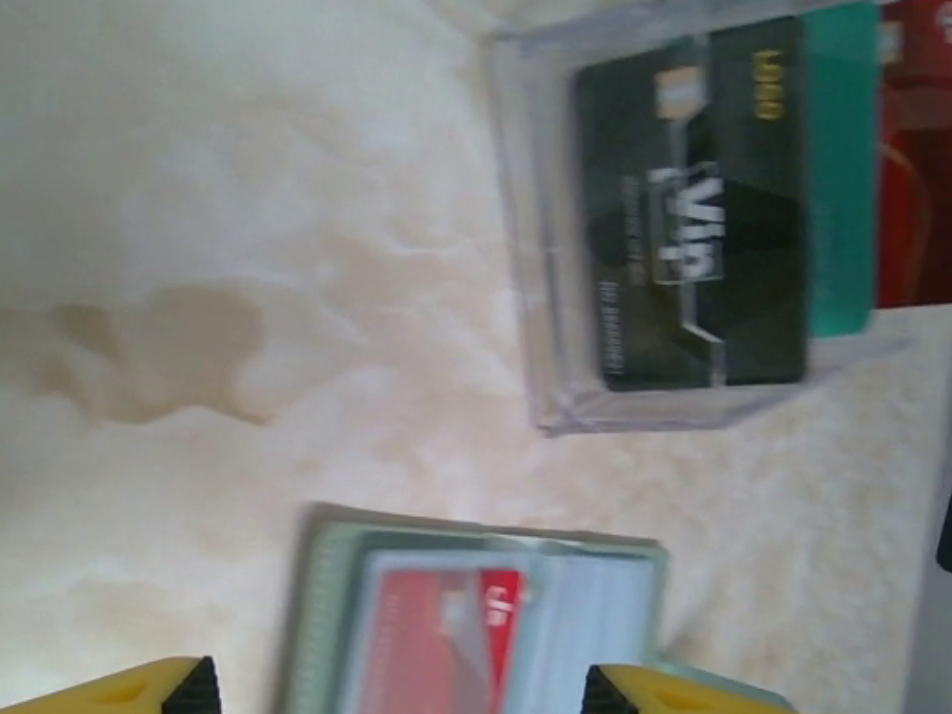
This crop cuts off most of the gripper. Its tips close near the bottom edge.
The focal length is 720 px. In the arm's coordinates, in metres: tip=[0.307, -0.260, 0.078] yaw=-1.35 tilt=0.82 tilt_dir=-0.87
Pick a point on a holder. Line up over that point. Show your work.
Holder: at (590, 613)
Spot straight below the gripper: (179, 584)
Gap right in the picture ≈ 0.132 m
Gap up in the picture ≈ -0.036 m
Picture right, in the arm's axes = (cos(yaw), sin(yaw)) = (cos(-1.35), sin(-1.35)) = (0.219, -0.976)
Picture up, in the arm's axes = (-sin(yaw), cos(yaw)) = (0.976, 0.219)
Move = gap right × picture right + gap up × picture up = 0.132 × (0.219, -0.976) + (-0.036) × (0.976, 0.219) = (-0.006, -0.137) m
New position = tip + move = (0.307, -0.260) + (-0.006, -0.137) = (0.301, -0.397) m
Distance to move = √((-0.006)² + (-0.137)²) = 0.137 m
Lined up to begin with (within 0.02 m)? 0.137 ≥ 0.02, so no
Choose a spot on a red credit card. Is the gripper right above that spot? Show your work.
Red credit card: at (436, 702)
Spot straight below the gripper: (179, 584)
Gap right in the picture ≈ 0.061 m
Gap up in the picture ≈ -0.040 m
Picture right, in the arm's axes = (cos(yaw), sin(yaw)) = (cos(-1.35), sin(-1.35)) = (0.219, -0.976)
Picture up, in the arm's axes = (-sin(yaw), cos(yaw)) = (0.976, 0.219)
Move = gap right × picture right + gap up × picture up = 0.061 × (0.219, -0.976) + (-0.040) × (0.976, 0.219) = (-0.026, -0.068) m
New position = tip + move = (0.307, -0.260) + (-0.026, -0.068) = (0.281, -0.328) m
Distance to move = √((-0.026)² + (-0.068)²) = 0.073 m
Lined up (within 0.02 m)? 0.073 ≥ 0.02, so no
